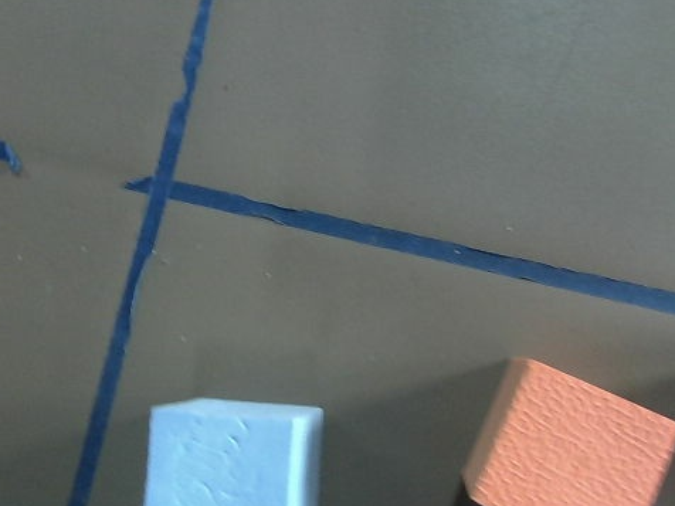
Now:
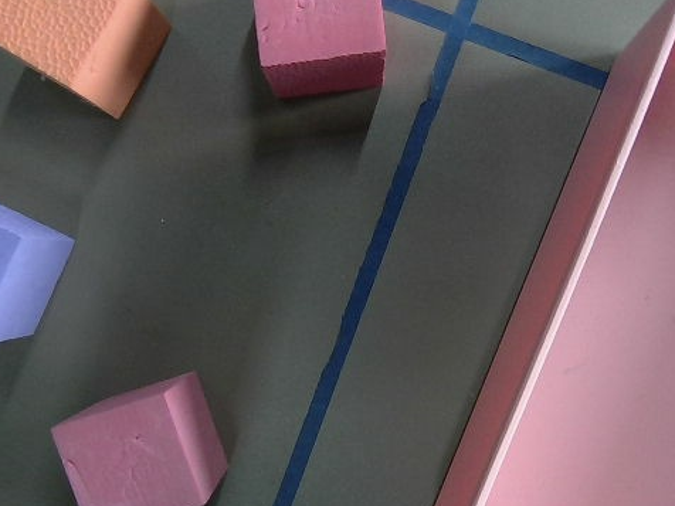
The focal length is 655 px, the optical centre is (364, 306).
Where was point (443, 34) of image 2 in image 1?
out of view
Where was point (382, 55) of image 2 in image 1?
out of view
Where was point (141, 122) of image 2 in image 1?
out of view
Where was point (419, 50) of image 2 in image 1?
out of view
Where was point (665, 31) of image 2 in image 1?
out of view
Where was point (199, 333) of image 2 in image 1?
out of view
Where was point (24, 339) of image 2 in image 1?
out of view
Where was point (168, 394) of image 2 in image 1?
out of view
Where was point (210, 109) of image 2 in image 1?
out of view
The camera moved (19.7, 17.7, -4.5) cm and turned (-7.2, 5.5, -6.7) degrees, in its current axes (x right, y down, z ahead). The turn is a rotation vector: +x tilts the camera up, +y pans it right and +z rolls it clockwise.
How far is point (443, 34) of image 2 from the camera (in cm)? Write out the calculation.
Match in image 1: out of view, so can't triangulate
Depth: about 36.3 cm
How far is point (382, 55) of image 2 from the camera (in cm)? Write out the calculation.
Match in image 1: out of view, so can't triangulate
Depth: about 31.3 cm
